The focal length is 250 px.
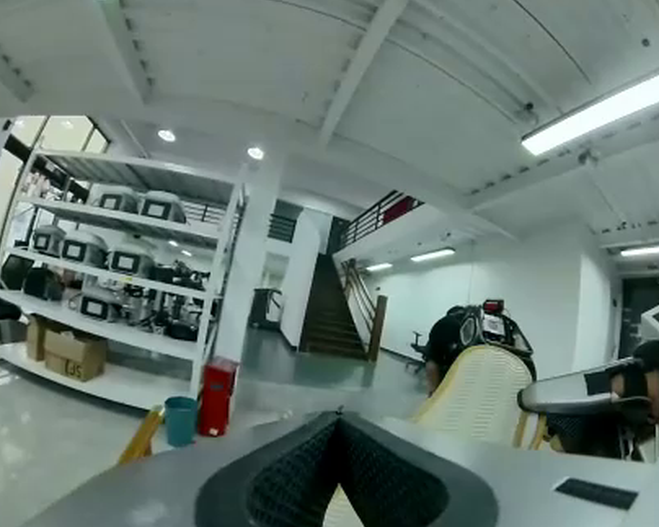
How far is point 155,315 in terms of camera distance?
1676 millimetres

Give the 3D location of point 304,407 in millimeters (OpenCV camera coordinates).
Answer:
(-249, 1371, 2123)

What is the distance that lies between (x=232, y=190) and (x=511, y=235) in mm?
3673

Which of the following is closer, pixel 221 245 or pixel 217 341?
pixel 221 245

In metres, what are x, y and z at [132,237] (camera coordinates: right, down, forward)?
(-1.818, -0.286, 1.971)

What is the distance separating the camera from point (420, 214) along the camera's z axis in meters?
4.033

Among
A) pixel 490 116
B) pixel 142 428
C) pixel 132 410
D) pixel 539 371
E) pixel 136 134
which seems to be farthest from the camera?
pixel 136 134

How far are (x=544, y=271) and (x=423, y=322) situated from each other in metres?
2.609

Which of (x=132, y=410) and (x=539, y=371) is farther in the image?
(x=539, y=371)

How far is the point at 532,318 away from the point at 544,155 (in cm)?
214.8

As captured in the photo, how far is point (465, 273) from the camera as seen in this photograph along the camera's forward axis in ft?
13.793

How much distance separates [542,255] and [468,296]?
56.57 inches

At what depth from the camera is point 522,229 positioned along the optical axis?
3279 millimetres

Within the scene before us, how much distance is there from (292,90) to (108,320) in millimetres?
2433

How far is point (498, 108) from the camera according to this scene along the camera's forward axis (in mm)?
1615

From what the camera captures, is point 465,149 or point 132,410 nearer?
point 132,410

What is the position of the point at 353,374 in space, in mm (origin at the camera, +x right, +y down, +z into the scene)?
(315, 1477, 3077)

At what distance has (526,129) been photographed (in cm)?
168.2

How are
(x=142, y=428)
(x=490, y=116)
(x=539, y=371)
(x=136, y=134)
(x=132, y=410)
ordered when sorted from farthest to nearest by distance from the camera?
1. (x=136, y=134)
2. (x=539, y=371)
3. (x=490, y=116)
4. (x=132, y=410)
5. (x=142, y=428)

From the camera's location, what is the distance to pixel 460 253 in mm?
4445

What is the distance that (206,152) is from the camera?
614.3 centimetres

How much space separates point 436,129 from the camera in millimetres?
2089

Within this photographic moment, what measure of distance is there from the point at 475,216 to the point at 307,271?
9.020ft
